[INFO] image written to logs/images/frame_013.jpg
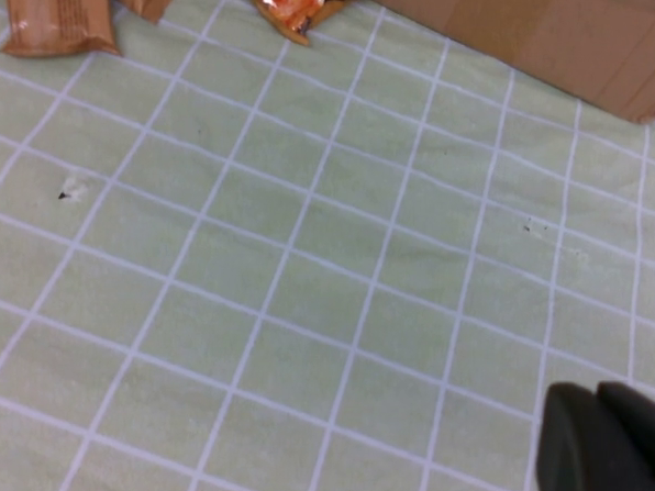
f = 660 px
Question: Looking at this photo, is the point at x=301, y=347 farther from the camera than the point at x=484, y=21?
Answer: nope

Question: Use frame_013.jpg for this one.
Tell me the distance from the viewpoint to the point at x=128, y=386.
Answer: About 30.1 cm from the camera.

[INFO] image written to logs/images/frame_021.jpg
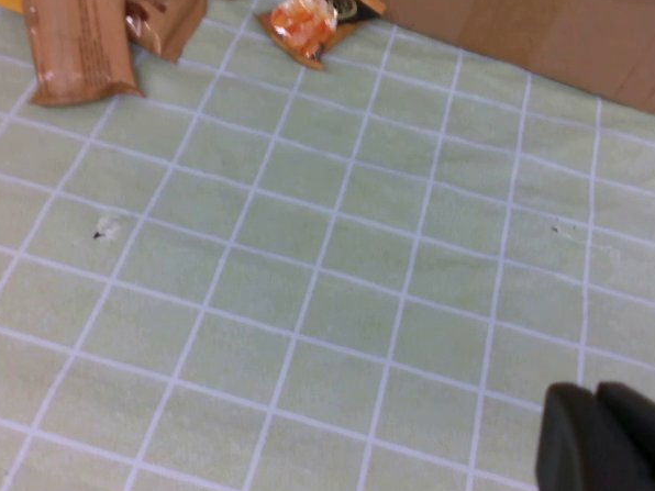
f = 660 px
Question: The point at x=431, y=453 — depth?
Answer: Around 31.5 cm.

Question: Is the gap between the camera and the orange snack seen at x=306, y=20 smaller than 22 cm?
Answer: nope

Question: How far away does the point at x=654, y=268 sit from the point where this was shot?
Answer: The camera is 39.0 cm from the point at x=654, y=268.

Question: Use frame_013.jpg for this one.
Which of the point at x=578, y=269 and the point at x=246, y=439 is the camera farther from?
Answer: The point at x=578, y=269 lies farther out.

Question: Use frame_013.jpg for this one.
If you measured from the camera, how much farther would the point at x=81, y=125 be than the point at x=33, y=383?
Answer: Around 7.2 cm, I think.

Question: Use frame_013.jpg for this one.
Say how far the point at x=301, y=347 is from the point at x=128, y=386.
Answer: Looks like 8.3 cm.

